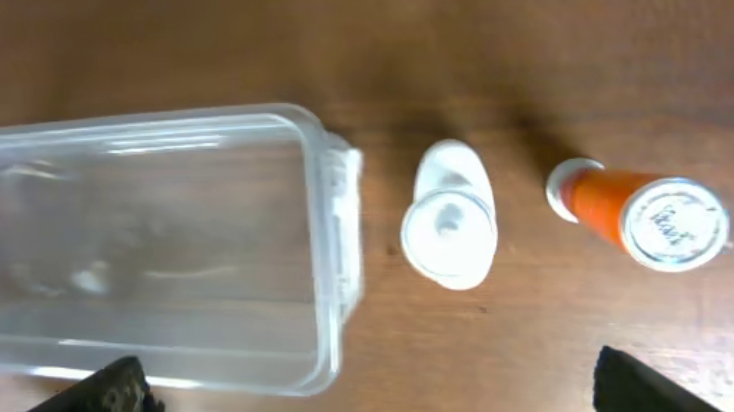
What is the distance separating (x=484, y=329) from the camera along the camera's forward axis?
0.289 metres

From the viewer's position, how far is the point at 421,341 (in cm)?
29.9

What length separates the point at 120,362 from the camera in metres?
0.083

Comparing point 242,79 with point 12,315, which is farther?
point 12,315

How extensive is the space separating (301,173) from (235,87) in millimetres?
73

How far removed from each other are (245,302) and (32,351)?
5.17 inches

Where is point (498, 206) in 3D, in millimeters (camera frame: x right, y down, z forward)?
(78, 0, 278)

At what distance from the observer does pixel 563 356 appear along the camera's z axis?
0.280 m

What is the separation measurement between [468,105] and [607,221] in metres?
0.134

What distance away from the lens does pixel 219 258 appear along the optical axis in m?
0.325

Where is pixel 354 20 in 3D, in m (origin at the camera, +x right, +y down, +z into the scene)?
(-0.008, -0.113, 0.284)

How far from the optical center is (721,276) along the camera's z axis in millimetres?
255

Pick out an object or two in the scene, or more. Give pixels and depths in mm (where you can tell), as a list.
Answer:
- white cap (643, 218): 135 mm
- white bottle (449, 232)

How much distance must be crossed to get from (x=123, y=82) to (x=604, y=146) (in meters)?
0.317

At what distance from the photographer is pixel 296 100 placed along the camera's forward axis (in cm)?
29.8

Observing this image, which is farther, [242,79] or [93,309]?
[93,309]

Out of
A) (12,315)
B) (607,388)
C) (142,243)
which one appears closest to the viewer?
(607,388)

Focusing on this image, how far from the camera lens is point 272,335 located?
32.2 centimetres
